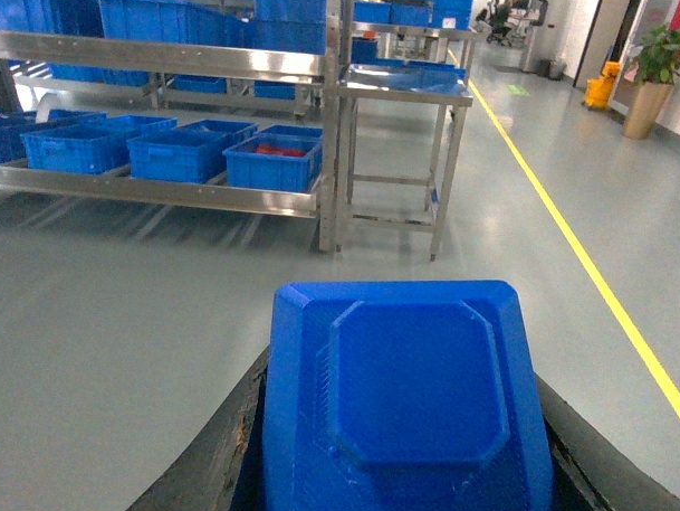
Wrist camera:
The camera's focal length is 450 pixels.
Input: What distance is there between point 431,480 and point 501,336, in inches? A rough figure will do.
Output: 1 inch
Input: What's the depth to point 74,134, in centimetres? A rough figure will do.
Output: 220 centimetres
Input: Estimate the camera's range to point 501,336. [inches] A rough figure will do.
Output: 3 inches
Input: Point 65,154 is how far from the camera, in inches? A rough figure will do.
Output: 76 inches
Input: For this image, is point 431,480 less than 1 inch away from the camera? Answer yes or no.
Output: no
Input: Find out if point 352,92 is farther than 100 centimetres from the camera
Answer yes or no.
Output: yes
